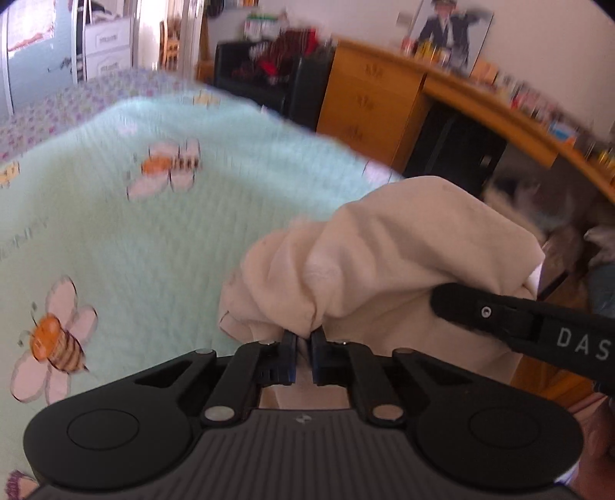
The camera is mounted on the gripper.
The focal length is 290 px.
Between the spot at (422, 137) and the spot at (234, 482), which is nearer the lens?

spot at (234, 482)

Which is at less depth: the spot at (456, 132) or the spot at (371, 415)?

spot at (371, 415)

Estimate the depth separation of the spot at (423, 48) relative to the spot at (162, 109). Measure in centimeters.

46.3

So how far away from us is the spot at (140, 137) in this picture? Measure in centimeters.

45.4

